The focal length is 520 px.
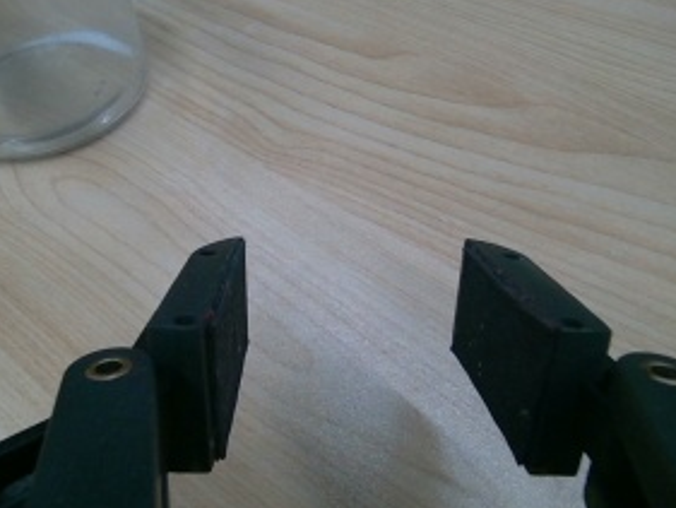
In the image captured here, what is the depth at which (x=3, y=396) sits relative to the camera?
0.118 meters

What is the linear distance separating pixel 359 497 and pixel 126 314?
73 millimetres

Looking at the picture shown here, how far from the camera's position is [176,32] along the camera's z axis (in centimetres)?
21.4

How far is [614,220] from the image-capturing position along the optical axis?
159 mm

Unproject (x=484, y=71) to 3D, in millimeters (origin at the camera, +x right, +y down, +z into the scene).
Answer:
(56, -70, 203)

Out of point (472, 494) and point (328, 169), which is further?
point (328, 169)

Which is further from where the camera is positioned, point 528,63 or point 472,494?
point 528,63

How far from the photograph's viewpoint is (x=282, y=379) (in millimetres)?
124

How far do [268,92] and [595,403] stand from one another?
156 millimetres

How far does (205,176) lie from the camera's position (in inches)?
6.45

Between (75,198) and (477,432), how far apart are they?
0.430ft

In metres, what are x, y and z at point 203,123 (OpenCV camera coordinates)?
(-0.047, -0.045, 0.179)

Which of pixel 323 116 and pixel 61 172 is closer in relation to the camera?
pixel 61 172

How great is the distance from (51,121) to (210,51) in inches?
2.79

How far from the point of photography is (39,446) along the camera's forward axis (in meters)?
0.063

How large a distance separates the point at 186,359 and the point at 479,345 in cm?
5.0

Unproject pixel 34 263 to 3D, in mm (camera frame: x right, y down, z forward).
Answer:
(-85, 3, 141)

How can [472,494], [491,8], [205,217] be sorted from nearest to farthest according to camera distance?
[472,494], [205,217], [491,8]

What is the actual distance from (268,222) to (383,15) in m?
0.124

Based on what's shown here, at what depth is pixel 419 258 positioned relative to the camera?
14.8 centimetres

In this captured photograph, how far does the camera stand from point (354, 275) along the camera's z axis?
0.143 m

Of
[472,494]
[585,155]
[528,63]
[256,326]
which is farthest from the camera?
[528,63]

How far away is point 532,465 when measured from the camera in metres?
0.077
